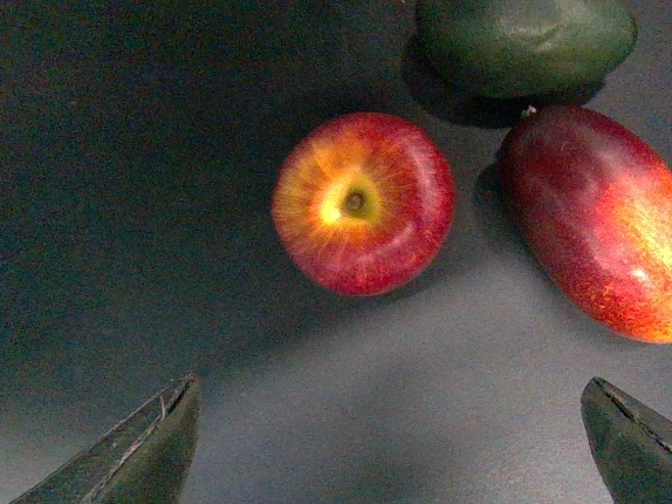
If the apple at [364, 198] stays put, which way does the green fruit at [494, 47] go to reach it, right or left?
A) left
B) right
A) left

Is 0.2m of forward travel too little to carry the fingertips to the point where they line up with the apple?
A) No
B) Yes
A) No

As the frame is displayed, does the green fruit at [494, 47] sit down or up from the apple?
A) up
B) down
A) up

